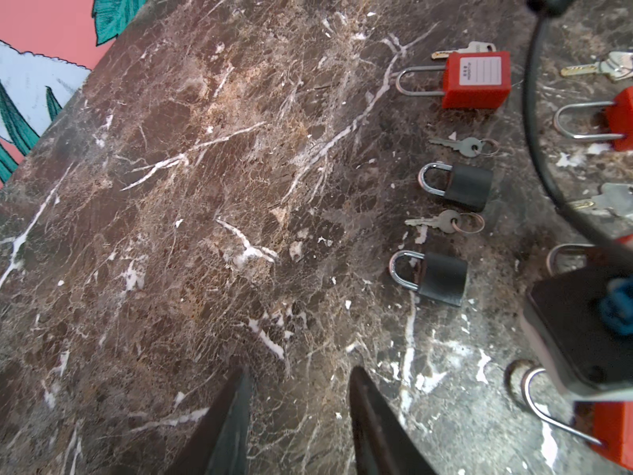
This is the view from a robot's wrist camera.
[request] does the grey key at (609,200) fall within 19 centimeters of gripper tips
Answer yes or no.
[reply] no
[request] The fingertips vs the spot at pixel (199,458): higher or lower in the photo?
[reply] In the photo, the fingertips appear higher than the spot at pixel (199,458).
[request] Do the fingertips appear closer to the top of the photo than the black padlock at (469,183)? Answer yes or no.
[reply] No.
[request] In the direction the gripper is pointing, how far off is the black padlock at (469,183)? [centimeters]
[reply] Still 13.2 centimeters.
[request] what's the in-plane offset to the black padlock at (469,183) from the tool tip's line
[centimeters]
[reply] Jog 13.4 centimeters to the right and 2.6 centimeters up.
